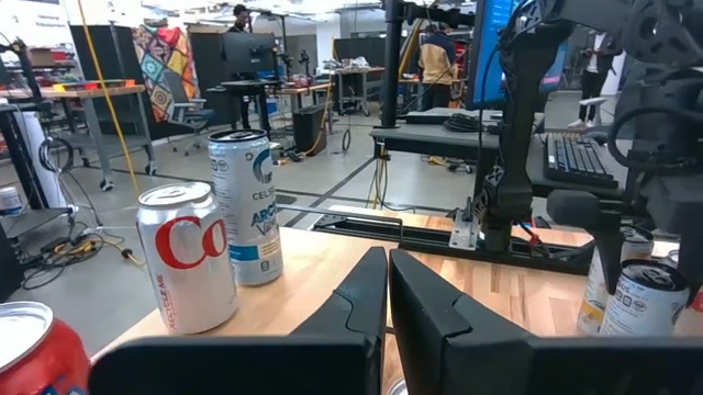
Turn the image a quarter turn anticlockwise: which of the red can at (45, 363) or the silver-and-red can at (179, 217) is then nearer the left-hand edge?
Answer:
the silver-and-red can
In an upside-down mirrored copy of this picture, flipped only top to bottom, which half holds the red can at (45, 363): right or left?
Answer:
left
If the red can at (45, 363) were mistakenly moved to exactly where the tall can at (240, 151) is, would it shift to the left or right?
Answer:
right
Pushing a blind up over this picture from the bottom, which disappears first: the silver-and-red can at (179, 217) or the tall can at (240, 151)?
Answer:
the silver-and-red can
